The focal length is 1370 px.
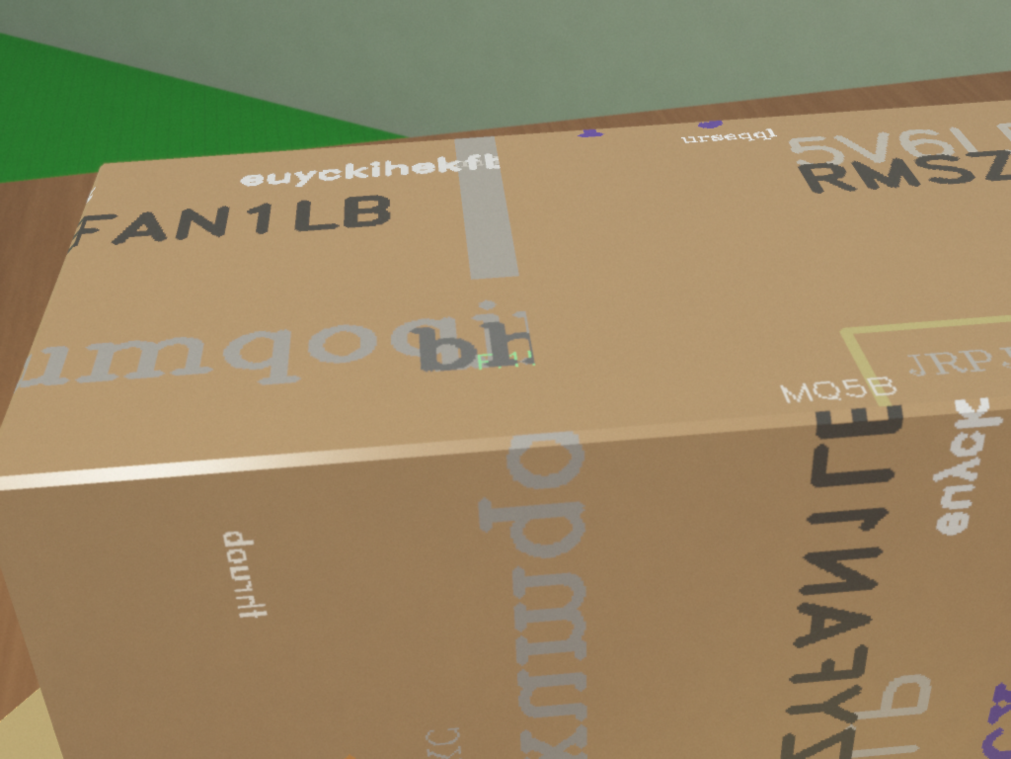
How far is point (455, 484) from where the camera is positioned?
118 mm

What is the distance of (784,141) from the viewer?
16.3cm

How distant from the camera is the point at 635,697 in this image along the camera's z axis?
5.29 inches

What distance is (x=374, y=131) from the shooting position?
102.97 inches

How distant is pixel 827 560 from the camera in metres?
0.126

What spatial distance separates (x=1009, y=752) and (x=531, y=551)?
60 mm

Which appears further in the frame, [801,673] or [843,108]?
[843,108]

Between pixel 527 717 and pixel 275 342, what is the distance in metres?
0.044

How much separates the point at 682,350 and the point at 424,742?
0.047 m

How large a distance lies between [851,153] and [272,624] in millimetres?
86

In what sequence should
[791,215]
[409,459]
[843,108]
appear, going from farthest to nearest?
[843,108] > [791,215] > [409,459]

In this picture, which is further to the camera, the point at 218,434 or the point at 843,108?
the point at 843,108

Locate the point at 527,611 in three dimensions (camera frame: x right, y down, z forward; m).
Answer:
(0.002, 0.021, 0.127)

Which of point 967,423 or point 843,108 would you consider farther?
point 843,108

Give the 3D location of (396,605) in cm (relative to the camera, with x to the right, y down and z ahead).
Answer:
(-1.0, 2.1, 12.5)

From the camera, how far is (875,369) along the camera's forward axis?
12.3 cm

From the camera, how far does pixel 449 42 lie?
2.422 metres

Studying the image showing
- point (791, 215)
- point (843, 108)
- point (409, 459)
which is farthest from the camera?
point (843, 108)

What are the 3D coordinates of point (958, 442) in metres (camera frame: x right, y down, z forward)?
(0.040, 0.005, 0.120)

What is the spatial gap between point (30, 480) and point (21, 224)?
0.386 metres

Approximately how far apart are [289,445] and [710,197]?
0.196ft

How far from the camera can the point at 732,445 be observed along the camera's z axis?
4.64 inches

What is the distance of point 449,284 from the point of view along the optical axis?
138 mm
